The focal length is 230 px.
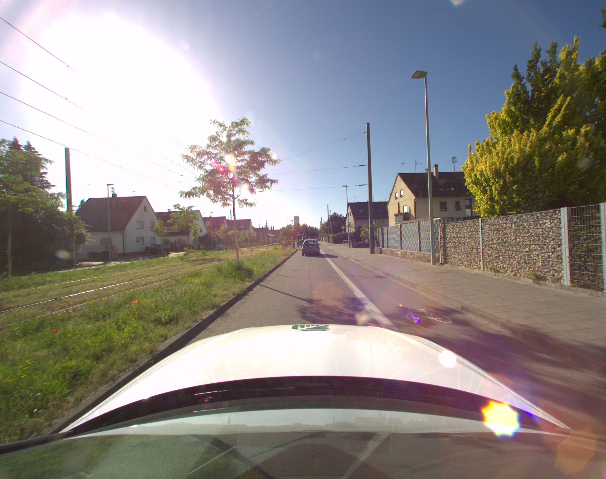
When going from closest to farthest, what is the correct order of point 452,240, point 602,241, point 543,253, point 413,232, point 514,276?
point 602,241, point 543,253, point 514,276, point 452,240, point 413,232

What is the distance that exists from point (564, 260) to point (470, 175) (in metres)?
4.39

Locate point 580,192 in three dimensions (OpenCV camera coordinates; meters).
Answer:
(8.46, -1.40, 7.01)

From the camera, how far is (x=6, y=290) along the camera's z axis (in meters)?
7.99

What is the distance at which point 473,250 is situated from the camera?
823 cm

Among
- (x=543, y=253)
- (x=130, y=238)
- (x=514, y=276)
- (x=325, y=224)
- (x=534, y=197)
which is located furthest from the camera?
(x=325, y=224)

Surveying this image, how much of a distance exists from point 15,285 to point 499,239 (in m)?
16.8

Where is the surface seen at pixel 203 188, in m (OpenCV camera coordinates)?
(-3.97, -1.87, 8.72)

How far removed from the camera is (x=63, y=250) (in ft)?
69.3

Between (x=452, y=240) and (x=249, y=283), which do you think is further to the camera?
(x=452, y=240)

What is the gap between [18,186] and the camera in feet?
29.8

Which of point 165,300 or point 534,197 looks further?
point 534,197

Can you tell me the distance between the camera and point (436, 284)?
6674mm

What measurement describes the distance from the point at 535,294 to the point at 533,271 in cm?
155

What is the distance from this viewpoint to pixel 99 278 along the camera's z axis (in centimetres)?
994

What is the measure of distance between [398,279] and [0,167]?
15.4 m

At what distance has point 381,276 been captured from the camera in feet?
30.4

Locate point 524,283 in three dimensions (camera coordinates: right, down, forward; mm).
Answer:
(5588, 1150, 5826)

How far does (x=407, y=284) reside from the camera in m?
7.46

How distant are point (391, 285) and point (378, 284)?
0.45 m

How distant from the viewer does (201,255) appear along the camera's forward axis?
23.4m

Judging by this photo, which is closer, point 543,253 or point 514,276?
point 543,253

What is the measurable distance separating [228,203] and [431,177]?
9.44 metres
